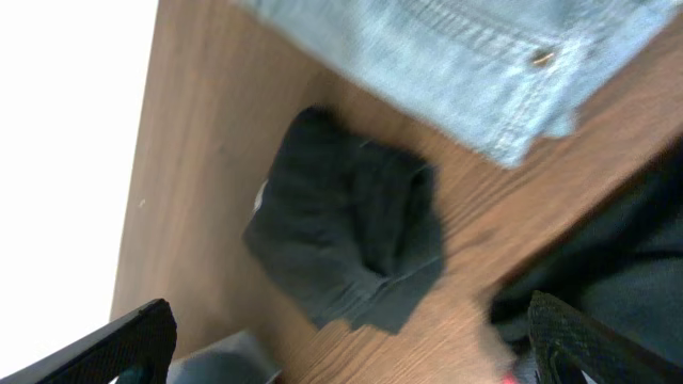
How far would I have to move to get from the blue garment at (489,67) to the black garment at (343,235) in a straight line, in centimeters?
13.8 cm
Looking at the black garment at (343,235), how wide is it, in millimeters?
150 mm
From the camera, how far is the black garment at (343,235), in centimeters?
24.2 cm
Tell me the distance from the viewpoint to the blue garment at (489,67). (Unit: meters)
0.161 m
